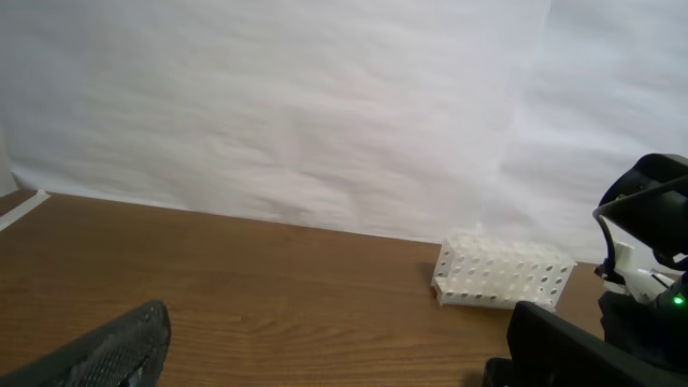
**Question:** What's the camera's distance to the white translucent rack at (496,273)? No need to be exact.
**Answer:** 50 centimeters

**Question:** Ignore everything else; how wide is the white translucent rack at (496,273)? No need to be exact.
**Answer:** 10 centimeters

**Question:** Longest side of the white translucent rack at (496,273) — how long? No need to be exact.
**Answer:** 19 centimeters

